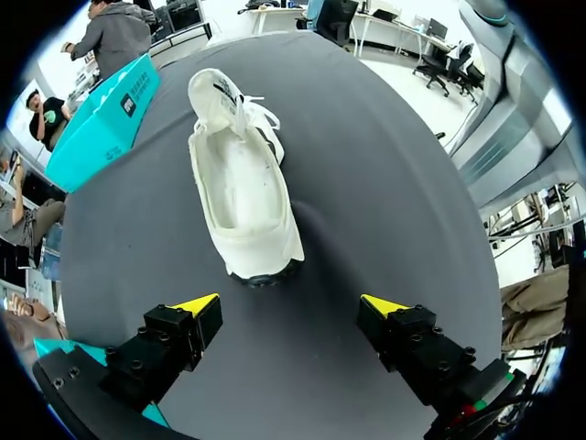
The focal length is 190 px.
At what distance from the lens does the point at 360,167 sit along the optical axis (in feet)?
0.886

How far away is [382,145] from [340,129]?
0.255 feet

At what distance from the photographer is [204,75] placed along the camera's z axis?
114 millimetres

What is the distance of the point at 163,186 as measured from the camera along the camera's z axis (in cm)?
26.1

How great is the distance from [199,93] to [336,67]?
45.6 centimetres

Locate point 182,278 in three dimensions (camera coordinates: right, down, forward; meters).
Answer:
(-0.141, 0.069, 0.216)

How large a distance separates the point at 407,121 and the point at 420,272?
12.22 inches

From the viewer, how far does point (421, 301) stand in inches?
8.02

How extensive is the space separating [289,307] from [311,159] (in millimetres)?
203

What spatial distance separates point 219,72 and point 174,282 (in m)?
0.243

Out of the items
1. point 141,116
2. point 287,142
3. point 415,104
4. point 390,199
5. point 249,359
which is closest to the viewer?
point 249,359

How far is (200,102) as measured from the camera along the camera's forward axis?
0.139 meters

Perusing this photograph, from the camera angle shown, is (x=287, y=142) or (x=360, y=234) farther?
(x=287, y=142)

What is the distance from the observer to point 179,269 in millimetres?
220

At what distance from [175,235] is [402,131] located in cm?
43.2

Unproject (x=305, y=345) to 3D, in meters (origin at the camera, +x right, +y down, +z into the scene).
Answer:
(0.016, 0.139, 0.192)

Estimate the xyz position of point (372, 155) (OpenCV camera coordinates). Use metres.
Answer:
(0.129, -0.111, 0.278)

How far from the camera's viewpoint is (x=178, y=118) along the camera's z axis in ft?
1.047

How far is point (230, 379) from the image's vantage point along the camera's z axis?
0.572ft

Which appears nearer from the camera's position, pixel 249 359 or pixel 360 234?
pixel 249 359

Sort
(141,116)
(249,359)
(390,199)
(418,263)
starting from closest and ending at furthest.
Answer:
(249,359), (418,263), (390,199), (141,116)

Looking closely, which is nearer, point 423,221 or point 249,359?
point 249,359

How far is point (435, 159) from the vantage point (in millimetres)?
283
